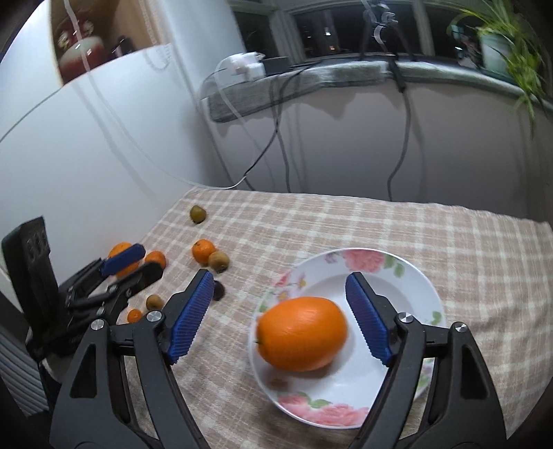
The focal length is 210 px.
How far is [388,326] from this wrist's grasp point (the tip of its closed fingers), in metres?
0.076

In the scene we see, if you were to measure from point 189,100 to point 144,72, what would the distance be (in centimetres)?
15.7

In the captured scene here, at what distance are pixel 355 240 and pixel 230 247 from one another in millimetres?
181

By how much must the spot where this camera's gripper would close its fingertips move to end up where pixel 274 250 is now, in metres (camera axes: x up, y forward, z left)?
(-0.008, 0.159, 0.005)

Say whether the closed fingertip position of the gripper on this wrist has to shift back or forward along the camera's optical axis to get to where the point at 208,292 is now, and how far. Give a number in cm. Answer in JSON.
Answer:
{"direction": "back", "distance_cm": 2.4}

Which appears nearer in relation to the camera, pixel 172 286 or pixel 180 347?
pixel 180 347

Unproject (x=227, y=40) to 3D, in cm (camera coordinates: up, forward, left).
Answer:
(59.2, 51.3, 16.7)

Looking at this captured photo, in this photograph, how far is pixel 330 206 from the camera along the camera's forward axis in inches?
12.79

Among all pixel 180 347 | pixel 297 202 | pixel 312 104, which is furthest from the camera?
pixel 312 104

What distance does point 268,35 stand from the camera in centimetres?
79.2

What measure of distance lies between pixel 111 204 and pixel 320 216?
41.2 cm

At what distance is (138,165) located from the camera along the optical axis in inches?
15.33

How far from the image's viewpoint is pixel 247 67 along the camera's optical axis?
375 mm

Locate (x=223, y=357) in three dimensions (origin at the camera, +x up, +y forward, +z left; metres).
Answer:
(-0.151, 0.188, 0.058)

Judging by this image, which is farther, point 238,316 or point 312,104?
point 312,104

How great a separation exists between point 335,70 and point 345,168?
0.217 m

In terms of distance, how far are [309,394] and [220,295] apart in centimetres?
16.4

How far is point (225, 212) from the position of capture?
15.29 inches

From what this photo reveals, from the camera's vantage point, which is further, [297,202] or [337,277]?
[297,202]

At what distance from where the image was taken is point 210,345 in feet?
0.661

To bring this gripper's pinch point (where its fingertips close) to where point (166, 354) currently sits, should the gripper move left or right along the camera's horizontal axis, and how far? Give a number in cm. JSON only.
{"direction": "left", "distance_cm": 4.0}

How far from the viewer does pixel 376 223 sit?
0.892ft

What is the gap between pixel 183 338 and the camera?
68 mm

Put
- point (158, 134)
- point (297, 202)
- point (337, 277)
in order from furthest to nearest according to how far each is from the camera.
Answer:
point (158, 134) → point (297, 202) → point (337, 277)

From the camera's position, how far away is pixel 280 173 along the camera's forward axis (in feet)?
1.804

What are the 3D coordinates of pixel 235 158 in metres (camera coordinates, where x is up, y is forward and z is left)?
(0.171, 0.583, 0.121)

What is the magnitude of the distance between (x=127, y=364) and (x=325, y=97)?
1.839 ft
